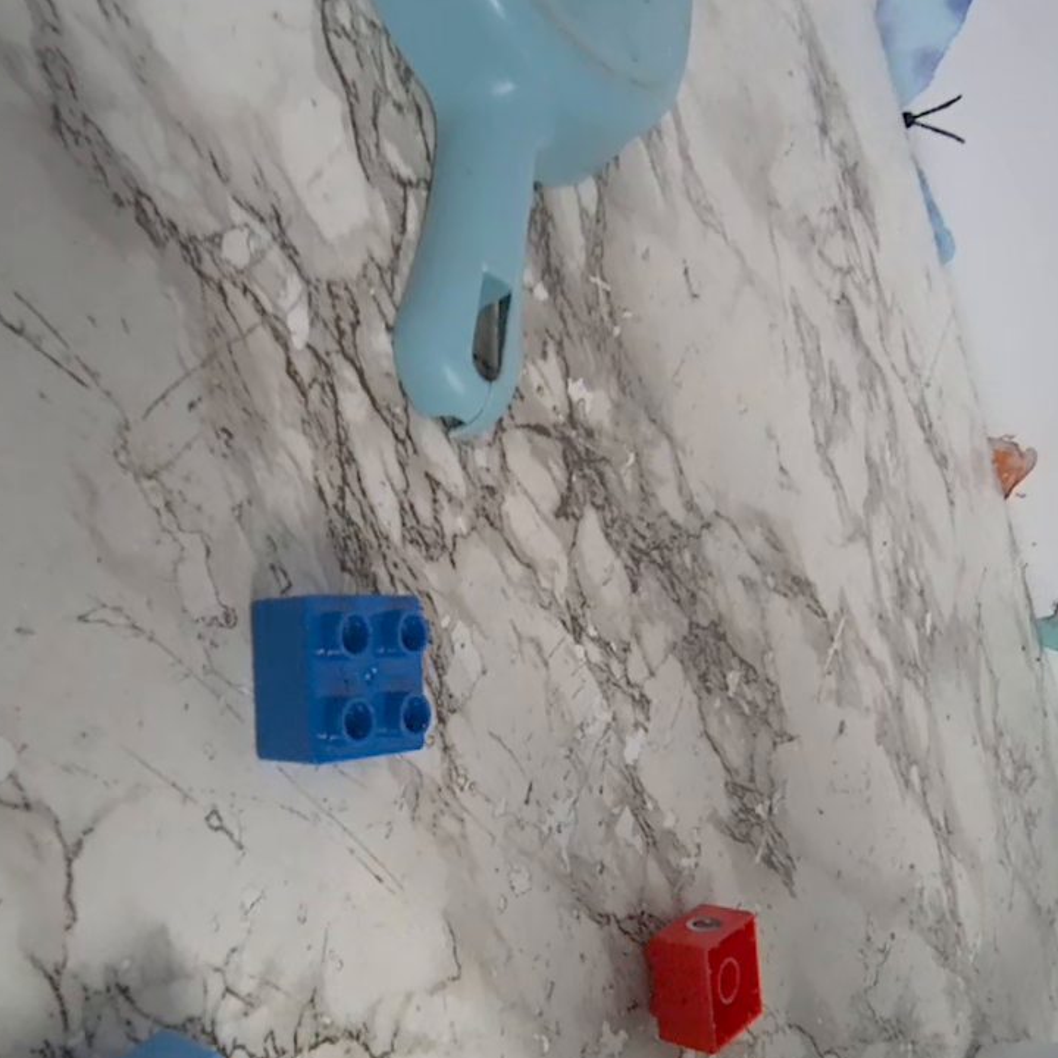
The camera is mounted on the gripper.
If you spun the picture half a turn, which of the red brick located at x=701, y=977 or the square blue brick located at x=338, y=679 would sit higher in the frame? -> the red brick
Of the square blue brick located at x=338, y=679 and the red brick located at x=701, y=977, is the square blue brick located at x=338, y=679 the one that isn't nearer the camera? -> no
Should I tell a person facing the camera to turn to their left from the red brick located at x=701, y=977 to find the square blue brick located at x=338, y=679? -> no
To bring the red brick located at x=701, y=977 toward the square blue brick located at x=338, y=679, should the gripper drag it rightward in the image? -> no
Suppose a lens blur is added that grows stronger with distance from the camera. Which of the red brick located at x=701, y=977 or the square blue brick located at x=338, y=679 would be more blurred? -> the red brick
